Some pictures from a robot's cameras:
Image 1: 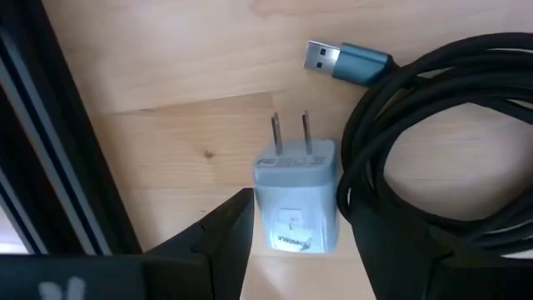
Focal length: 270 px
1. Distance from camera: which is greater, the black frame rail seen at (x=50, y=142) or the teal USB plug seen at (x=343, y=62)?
The black frame rail
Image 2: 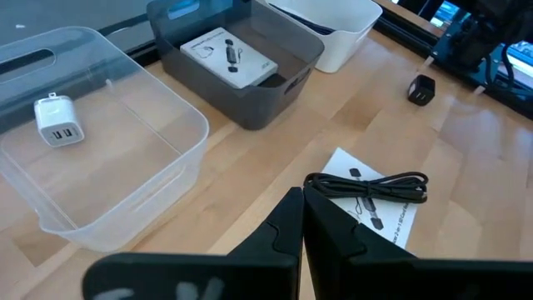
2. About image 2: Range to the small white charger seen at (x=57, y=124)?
25.6 cm
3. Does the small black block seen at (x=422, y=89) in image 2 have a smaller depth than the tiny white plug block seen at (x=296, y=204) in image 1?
No
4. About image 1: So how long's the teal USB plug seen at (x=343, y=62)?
3.2 cm
